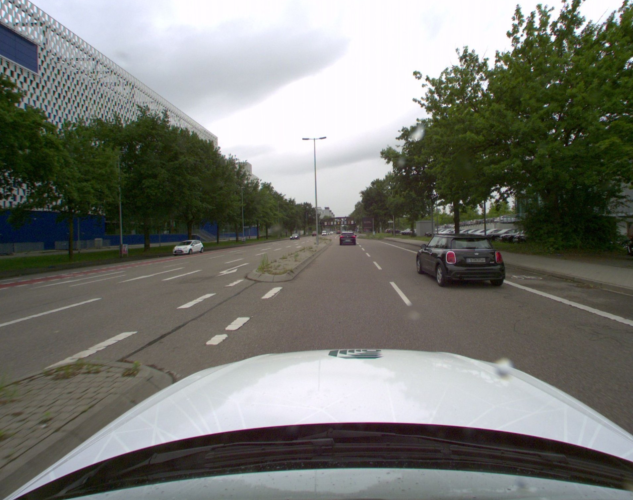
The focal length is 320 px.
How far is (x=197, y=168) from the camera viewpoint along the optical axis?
1555 inches

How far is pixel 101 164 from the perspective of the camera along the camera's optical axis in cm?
2850

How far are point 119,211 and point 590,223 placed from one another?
45.0 metres

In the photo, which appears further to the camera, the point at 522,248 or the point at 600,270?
the point at 522,248

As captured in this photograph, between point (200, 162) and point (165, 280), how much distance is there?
30850 mm

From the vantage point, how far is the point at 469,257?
7522 millimetres

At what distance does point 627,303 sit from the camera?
5.94 m

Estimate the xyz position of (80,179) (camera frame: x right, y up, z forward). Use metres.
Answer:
(-18.81, 5.74, 27.92)

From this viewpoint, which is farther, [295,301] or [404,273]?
[404,273]

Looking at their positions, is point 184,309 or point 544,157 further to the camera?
point 544,157

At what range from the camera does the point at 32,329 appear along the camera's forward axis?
642 centimetres

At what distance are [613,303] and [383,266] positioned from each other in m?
7.98

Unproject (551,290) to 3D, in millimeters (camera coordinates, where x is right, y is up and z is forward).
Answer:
(5875, -997, 7514)

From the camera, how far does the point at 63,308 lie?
8.29 m

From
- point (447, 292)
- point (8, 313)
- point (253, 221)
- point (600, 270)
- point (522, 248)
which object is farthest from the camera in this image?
point (253, 221)

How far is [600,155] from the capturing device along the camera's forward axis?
1091 centimetres

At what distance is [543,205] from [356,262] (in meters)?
11.6

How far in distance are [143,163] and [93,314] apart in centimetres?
4128

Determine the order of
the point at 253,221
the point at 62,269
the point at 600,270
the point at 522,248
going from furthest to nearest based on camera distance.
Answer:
the point at 253,221
the point at 62,269
the point at 522,248
the point at 600,270

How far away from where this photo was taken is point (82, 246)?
48402 mm

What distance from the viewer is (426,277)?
1016 centimetres

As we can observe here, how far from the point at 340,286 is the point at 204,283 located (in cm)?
453

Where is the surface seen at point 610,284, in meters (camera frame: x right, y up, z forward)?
(7.48, -0.87, 7.47)
